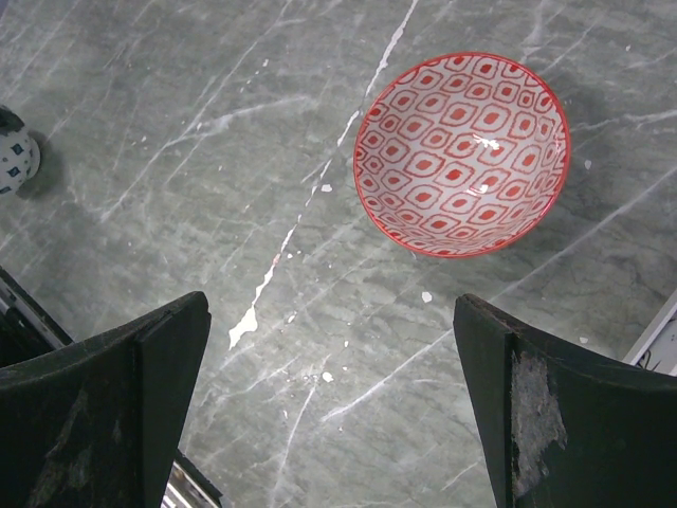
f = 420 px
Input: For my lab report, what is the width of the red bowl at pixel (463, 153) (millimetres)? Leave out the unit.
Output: 117
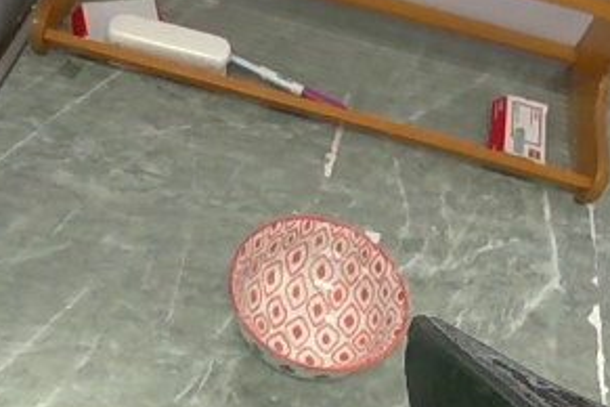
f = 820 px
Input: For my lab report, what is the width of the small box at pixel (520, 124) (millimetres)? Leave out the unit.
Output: 45
